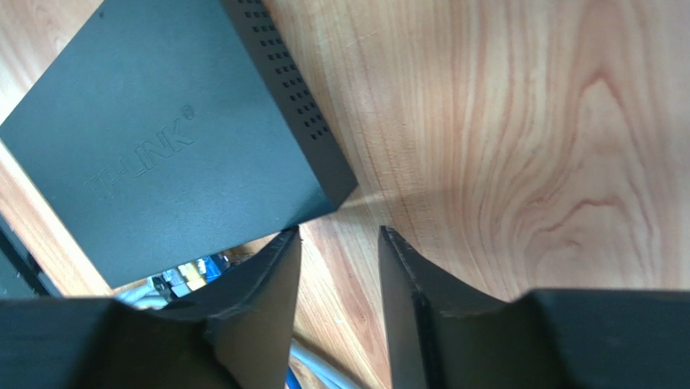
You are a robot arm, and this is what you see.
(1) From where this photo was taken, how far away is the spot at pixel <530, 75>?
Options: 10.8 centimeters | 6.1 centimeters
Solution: 10.8 centimeters
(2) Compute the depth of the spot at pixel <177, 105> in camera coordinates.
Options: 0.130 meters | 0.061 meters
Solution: 0.130 meters
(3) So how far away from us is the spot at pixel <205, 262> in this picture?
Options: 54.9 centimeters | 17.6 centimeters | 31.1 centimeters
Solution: 17.6 centimeters
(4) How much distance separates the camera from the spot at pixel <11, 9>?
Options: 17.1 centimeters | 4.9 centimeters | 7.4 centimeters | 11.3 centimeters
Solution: 17.1 centimeters
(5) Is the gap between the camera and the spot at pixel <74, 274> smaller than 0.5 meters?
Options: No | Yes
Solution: Yes
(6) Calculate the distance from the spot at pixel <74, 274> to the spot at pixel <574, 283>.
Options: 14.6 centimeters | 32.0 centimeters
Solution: 32.0 centimeters
